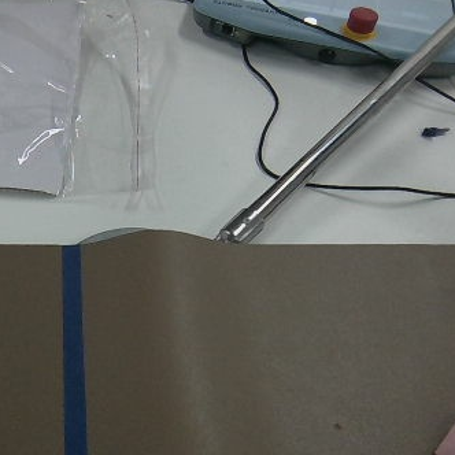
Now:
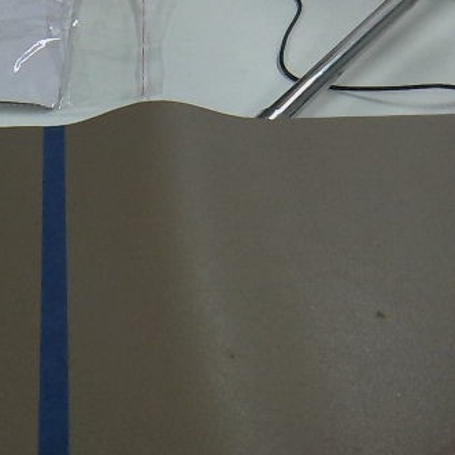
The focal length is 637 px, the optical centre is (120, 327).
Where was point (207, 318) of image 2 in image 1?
[200, 427]
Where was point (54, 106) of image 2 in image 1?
[58, 193]
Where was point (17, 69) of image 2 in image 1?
[25, 157]
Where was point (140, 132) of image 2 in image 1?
[144, 255]
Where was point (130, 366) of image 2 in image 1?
out of view
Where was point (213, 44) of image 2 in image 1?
[200, 138]
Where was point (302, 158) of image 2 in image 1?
[277, 282]
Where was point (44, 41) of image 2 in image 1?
[50, 132]
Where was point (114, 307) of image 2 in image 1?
[124, 415]
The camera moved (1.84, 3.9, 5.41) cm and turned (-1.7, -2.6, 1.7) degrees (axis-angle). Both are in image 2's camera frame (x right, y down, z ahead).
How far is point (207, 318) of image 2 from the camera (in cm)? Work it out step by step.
Match in image 1: (200, 427)
Lens distortion: small
Without the rotation = (200, 427) rotated by (1.7, 2.6, -1.7) degrees = (232, 405)
Parallax in y = 405 - 318 = 87 px
Pixels from centre = 405 - 327 = 78 px
Depth = (focal length · move down - pixels from centre · move ahead) / parallax = (637 · 3.9 - 78 · 5.41) / 87 = (2484.3 - 421.98) / 87 = 2062.32 / 87 = 23.7 cm
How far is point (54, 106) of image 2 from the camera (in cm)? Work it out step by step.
Match in image 1: (58, 193)
Lens distortion: small
Without the rotation = (58, 193) rotated by (1.7, 2.6, -1.7) degrees = (83, 175)
Parallax in y = 175 - 106 = 69 px
Pixels from centre = 175 - 327 = -152 px
Depth = (focal length · move down - pixels from centre · move ahead) / parallax = (637 · 3.9 - (-152) · 5.41) / 69 = (2484.3 - (-822.32)) / 69 = 3306.62 / 69 = 47.9 cm
